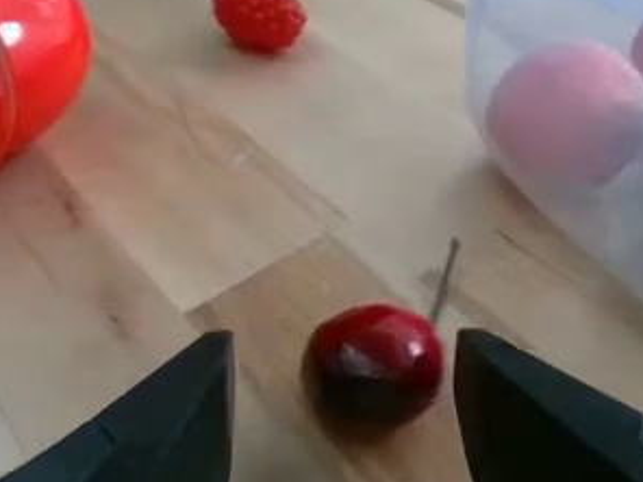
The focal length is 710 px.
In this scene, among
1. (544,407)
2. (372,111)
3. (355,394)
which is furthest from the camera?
(372,111)

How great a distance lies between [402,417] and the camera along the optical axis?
11.5 cm

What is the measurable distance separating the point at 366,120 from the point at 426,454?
95 mm

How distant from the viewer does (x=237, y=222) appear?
157 millimetres

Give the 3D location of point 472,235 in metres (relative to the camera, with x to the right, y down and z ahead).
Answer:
(0.033, -0.001, 0.158)

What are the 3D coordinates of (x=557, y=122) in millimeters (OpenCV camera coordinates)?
(45, -23, 138)

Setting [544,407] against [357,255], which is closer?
[544,407]

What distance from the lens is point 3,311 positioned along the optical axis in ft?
0.446

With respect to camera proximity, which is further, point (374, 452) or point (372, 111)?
point (372, 111)

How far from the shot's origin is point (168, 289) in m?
0.142

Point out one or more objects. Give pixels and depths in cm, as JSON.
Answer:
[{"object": "strawberry", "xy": [257, 5], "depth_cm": 19.5}, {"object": "cherry", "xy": [372, 363], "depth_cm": 11.0}]

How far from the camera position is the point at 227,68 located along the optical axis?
0.201 metres

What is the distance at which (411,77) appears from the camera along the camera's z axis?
0.202m

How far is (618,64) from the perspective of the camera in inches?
4.64

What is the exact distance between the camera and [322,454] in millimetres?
119

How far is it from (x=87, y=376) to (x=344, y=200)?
69 mm

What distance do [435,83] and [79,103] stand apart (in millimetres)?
98

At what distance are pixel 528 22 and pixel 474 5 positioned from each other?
0.021m
